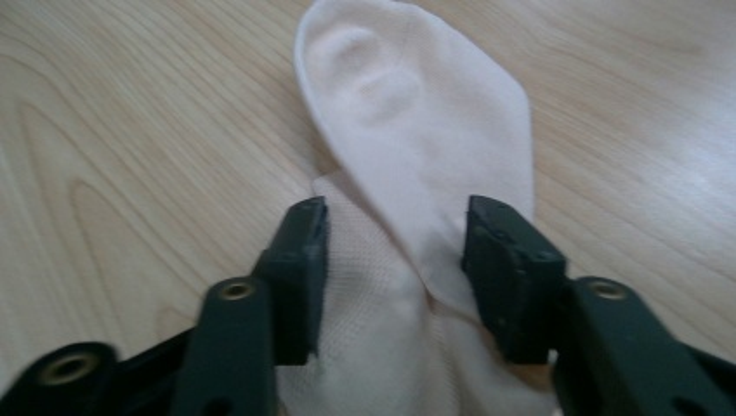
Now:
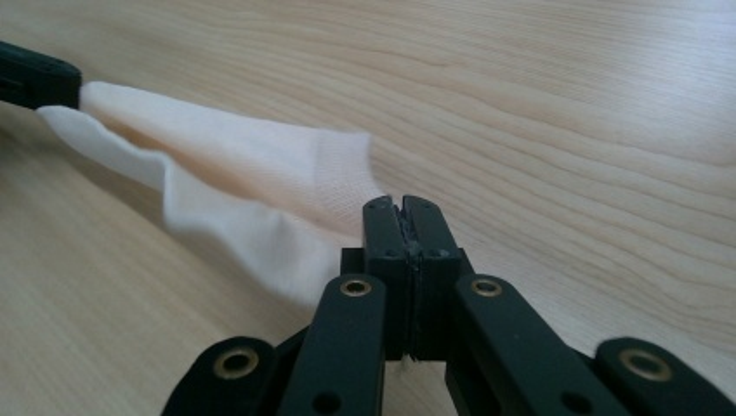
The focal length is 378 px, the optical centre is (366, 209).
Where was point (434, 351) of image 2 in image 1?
on the gripper
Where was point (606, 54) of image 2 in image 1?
out of view
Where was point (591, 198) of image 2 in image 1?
out of view
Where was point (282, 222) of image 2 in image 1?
moved
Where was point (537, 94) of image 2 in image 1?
out of view
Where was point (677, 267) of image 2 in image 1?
out of view
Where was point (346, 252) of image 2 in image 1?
on the gripper
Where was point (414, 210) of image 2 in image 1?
on the gripper
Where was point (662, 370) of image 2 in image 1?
on the gripper
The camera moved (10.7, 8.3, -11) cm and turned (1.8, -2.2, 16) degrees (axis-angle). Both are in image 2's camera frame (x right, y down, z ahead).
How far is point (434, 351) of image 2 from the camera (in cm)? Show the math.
Match in image 1: it moves with the camera, so can't triangulate
Estimated depth: about 8.1 cm
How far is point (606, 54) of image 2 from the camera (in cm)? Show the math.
Match in image 1: out of view, so can't triangulate
Estimated depth: about 18.4 cm
